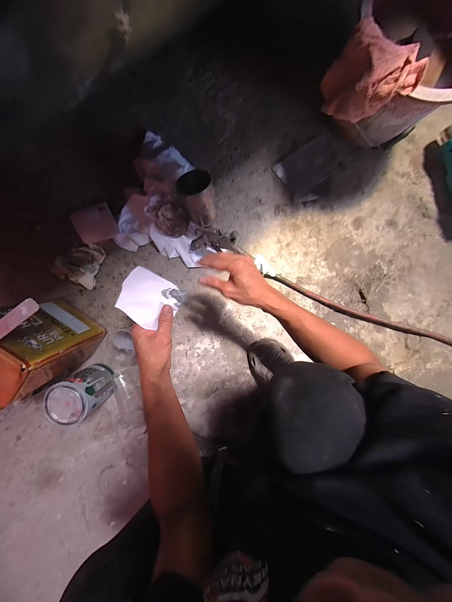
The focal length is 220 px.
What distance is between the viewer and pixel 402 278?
0.616 metres

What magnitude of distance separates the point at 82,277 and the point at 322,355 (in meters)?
0.601

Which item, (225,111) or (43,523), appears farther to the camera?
(43,523)

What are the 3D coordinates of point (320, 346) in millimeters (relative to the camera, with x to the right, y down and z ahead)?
(161, 78, 381)

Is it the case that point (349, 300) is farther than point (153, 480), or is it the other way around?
point (349, 300)

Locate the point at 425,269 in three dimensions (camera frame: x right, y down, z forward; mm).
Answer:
(536, -85, 598)

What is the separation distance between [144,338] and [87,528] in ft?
2.411

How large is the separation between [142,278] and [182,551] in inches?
14.68

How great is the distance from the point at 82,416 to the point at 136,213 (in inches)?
19.99

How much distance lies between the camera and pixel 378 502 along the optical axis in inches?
6.81

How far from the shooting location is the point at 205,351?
628mm

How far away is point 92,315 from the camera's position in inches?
24.22

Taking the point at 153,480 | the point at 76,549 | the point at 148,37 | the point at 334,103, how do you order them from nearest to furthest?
the point at 153,480, the point at 334,103, the point at 148,37, the point at 76,549

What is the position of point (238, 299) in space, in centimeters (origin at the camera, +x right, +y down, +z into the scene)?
(2.2, -0.2, 38.4)

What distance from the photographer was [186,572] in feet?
0.791

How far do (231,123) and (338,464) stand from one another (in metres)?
0.703

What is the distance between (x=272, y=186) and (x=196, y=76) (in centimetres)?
32.1

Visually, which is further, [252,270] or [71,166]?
[71,166]

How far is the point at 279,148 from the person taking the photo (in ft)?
1.863

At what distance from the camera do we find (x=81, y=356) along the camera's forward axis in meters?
0.619

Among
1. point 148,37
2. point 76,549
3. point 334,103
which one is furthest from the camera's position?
point 76,549

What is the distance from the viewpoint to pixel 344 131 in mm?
528

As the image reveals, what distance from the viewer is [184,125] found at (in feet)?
1.831
